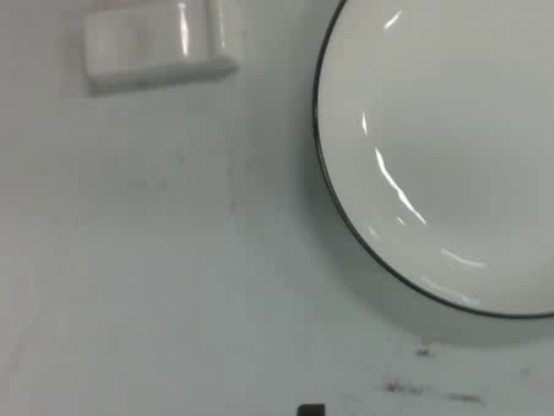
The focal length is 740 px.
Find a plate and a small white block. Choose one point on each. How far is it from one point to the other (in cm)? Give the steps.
Plate: pixel (527, 154), depth ≈ 33.6 cm
Small white block: pixel (175, 39), depth ≈ 34.8 cm
Difference in the image plane ≈ 17.1 cm
Depth difference = 34.8 - 33.6 = 1.2 cm
Distance = √(difference in the image plane² + depth difference²) = √(17.1² + 1.2²) = 17.1 cm
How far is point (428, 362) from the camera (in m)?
0.35
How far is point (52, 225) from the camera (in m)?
0.37
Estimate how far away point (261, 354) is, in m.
0.36
